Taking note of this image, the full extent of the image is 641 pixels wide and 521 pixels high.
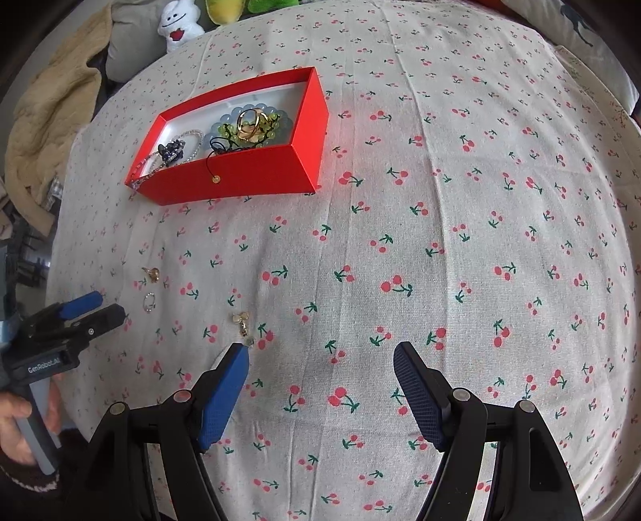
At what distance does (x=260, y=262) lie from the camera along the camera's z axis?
170 mm

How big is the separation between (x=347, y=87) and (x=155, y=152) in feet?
0.665

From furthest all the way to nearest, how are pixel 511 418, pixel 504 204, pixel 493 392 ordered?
pixel 504 204, pixel 493 392, pixel 511 418

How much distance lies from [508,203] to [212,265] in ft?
0.763

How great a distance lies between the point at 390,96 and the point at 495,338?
221 millimetres

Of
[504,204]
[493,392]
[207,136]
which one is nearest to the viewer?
[493,392]

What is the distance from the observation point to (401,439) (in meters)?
0.120

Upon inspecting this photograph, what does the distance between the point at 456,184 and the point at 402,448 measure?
7.10 inches

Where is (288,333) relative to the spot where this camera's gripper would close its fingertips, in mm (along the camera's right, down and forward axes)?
(-23, -4, 25)

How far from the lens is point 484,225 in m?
0.141

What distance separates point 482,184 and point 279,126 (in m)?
0.153

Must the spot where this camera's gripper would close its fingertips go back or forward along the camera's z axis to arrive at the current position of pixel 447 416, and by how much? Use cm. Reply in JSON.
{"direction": "back", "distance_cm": 6.5}

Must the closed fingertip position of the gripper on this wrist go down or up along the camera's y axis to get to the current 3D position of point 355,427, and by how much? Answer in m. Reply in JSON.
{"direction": "down", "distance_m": 0.049}

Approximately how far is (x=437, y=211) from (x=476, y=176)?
52mm

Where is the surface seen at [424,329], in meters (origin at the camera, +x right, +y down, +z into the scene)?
(0.061, 0.028, 0.138)

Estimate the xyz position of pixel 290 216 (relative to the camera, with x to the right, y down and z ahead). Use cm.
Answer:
(-2.2, -4.7, 17.2)

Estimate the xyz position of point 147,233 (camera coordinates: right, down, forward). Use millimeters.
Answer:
(-184, -51, 210)

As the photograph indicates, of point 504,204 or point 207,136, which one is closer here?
point 504,204

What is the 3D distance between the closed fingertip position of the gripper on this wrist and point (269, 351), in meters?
0.044

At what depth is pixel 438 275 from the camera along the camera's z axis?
0.462ft

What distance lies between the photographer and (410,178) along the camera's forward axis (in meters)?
0.160

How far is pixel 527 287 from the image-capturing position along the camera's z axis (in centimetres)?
12.5

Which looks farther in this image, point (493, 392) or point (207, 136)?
point (207, 136)

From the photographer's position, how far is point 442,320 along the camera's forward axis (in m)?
0.136

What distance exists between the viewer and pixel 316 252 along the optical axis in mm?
161

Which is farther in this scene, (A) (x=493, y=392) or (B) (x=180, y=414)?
(A) (x=493, y=392)

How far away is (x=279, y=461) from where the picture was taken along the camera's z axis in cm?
12.9
